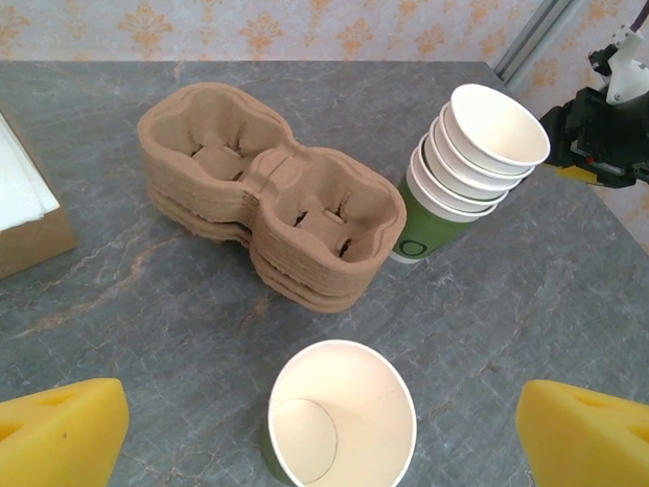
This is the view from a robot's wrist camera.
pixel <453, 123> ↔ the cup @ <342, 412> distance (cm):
23.2
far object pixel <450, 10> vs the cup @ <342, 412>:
pixel <450, 10>
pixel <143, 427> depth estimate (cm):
29.0
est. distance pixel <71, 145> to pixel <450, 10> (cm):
56.1
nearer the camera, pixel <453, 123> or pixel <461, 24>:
pixel <453, 123>
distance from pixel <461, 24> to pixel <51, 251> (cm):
65.6
